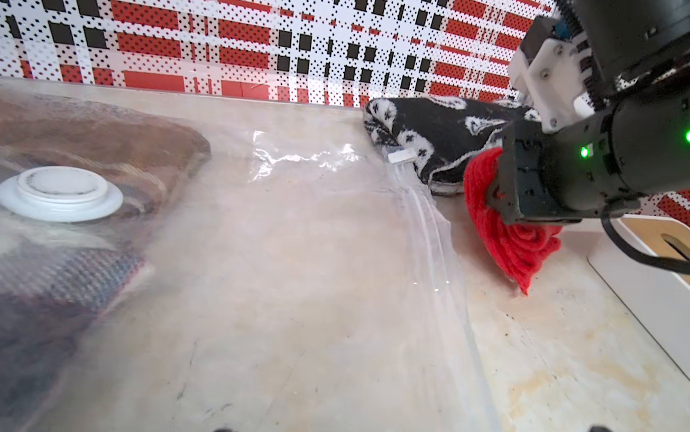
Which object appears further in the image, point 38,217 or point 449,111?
point 449,111

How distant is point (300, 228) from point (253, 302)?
0.299 feet

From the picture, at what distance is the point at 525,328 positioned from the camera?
0.948 feet

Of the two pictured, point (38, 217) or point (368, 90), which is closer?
point (38, 217)

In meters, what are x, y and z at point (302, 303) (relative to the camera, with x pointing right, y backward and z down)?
(-0.030, -0.277, 0.063)

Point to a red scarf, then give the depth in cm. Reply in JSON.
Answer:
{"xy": [517, 245], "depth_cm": 30.0}

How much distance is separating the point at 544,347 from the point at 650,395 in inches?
3.72

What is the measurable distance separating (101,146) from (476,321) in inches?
12.16

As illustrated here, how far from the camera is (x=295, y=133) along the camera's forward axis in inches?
19.47

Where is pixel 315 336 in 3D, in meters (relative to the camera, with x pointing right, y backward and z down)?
(-0.019, -0.255, 0.081)

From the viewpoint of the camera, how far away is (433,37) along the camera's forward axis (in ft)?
2.134

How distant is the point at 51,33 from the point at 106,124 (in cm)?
28.3

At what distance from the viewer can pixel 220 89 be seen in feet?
1.943

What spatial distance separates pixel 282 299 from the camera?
10.94 inches

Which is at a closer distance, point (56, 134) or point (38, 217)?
point (38, 217)

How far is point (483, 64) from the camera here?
0.710 meters

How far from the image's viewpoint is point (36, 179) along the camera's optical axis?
240 mm

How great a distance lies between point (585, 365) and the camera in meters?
0.266
